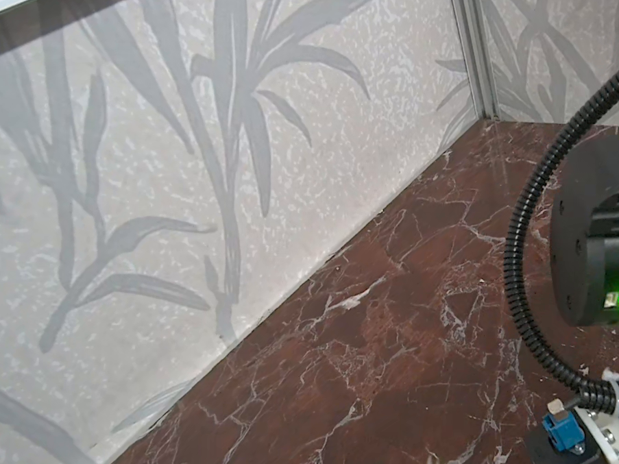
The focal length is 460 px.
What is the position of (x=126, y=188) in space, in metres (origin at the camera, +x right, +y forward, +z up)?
(-0.189, 0.573, 0.039)

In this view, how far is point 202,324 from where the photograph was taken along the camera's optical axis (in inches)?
25.00

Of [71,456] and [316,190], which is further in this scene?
[316,190]

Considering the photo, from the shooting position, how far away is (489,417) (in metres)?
0.366

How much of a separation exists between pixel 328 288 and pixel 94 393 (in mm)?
288

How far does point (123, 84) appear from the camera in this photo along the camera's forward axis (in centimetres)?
55.9

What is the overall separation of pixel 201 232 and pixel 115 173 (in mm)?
108

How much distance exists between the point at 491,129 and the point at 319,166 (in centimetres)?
31.0

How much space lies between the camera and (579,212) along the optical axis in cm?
15.9

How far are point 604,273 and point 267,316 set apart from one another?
0.538 m

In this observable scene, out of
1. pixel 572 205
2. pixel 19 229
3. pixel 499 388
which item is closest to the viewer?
pixel 572 205

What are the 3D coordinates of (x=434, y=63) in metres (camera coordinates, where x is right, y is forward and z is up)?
(0.217, 0.798, 0.266)

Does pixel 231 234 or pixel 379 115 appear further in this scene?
pixel 379 115

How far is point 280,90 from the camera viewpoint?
65.5 cm

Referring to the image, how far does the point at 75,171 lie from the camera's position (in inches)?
21.48

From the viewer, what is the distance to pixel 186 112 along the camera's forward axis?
1.955 ft

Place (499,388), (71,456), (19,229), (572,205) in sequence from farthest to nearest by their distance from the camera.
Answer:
1. (71,456)
2. (19,229)
3. (499,388)
4. (572,205)

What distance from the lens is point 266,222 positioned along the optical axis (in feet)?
2.195

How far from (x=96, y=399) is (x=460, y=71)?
0.728 metres

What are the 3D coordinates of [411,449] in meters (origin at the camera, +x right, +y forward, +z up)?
(0.089, 0.379, -0.179)

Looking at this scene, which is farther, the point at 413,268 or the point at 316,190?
the point at 316,190

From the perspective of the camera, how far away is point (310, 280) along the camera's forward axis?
659 millimetres

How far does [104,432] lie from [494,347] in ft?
1.511
